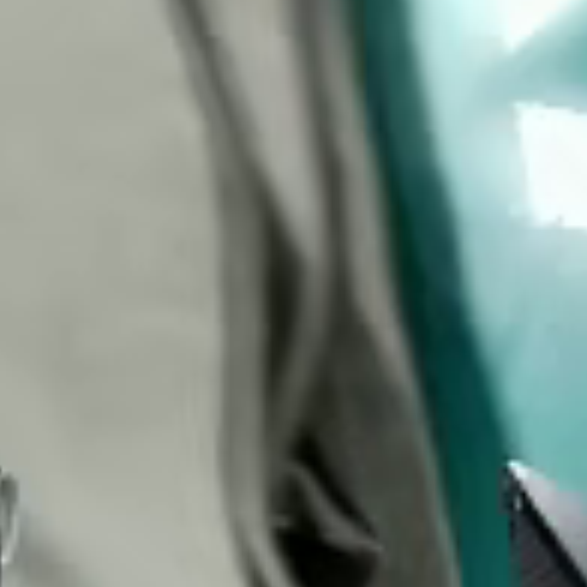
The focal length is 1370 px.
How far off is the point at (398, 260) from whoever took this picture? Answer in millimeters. Roughly 190 millimeters
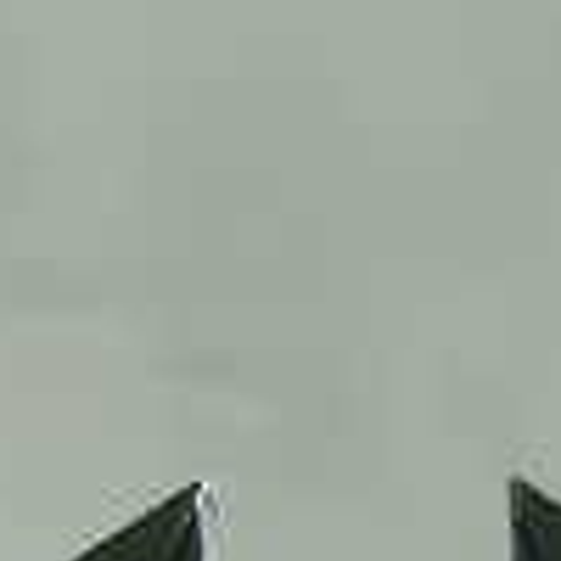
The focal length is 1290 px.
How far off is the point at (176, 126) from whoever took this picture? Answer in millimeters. Roughly 343 millimeters
